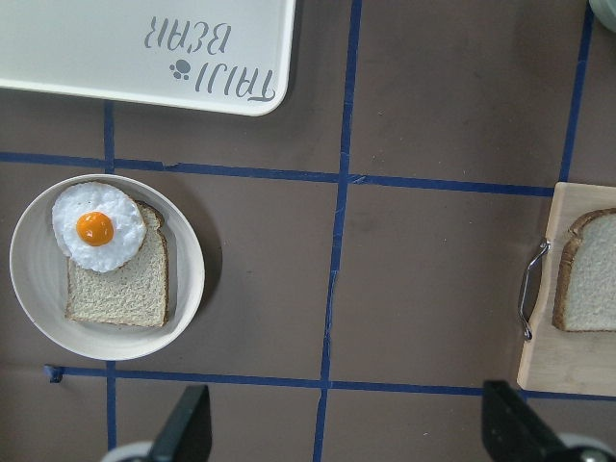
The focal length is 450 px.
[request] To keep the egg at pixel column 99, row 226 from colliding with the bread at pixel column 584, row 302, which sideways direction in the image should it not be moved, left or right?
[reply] right
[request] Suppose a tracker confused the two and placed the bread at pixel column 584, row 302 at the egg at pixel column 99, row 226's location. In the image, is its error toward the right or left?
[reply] left
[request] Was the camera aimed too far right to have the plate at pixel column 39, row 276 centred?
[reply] yes
